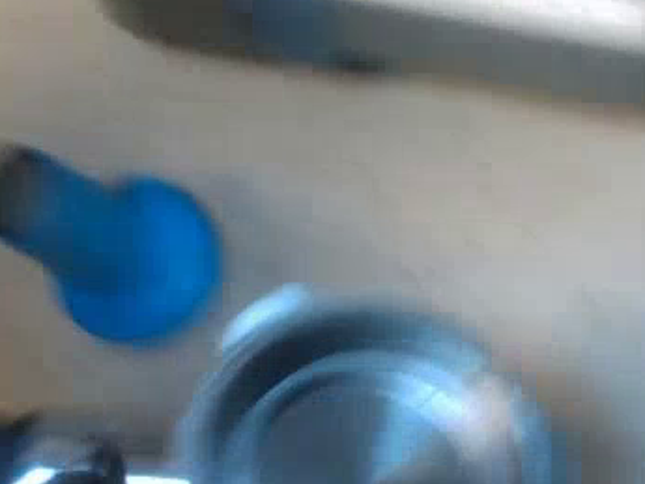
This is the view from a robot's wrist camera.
Q1. How far does the camera sit from the table located at (619,283)? (Unit: metres)
A1. Approx. 0.31 metres

Q2. how far apart pixel (6,32) and the table located at (619,283)
(Unit: metres)
A2. Approx. 0.22 metres

Q3. What's the camera depth reading for pixel (232,283)? (Unit: metres)
A3. Approx. 0.35 metres

